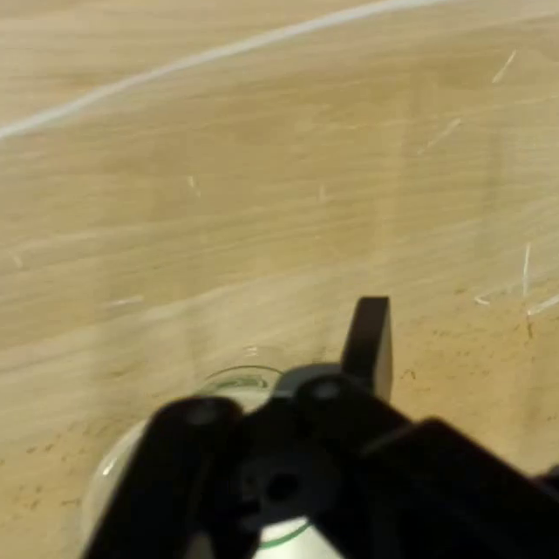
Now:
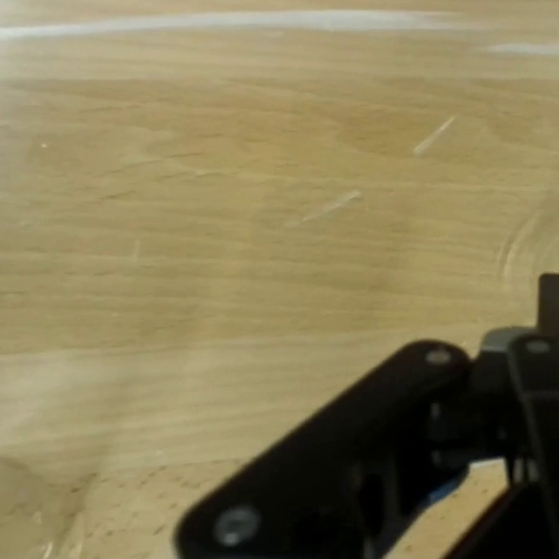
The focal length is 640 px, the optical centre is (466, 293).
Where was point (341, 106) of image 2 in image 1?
[438, 60]
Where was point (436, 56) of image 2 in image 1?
[496, 8]
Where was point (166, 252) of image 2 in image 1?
[342, 188]
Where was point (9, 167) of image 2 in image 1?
[227, 151]
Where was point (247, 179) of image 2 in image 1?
[385, 126]
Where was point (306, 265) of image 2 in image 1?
[436, 178]
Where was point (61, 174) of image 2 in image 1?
[262, 149]
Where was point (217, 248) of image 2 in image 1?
[375, 178]
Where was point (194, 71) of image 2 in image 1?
[334, 56]
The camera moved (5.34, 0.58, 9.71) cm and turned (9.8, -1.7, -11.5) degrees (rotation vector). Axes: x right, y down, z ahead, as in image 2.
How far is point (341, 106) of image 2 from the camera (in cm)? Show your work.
In image 1: (438, 60)
Lens distortion: small
Without the rotation = (438, 60) rotated by (-9.8, 1.7, 11.5) degrees = (492, 178)
Shift in x = 492 − 341 = 151 px
Pixels from centre = 492 − 466 = 26 px
Depth = (focal length × move right − pixels from centre × move ahead) ÷ shift = (640 × 5.34 − 26 × 9.71) ÷ 151 = (3417.6 − 252.46) ÷ 151 = 3165.14 ÷ 151 = 21.0 cm
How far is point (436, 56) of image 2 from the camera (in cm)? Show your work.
In image 1: (496, 8)
Lens distortion: small
Without the rotation = (496, 8) rotated by (-9.8, 1.7, 11.5) degrees = (555, 142)
Shift in x = 555 − 436 = 119 px
Pixels from centre = 555 − 466 = 89 px
Depth = (focal length × move right − pixels from centre × move ahead) ÷ shift = (640 × 5.34 − 89 × 9.71) ÷ 119 = (3417.6 − 864.19) ÷ 119 = 2553.41 ÷ 119 = 21.5 cm
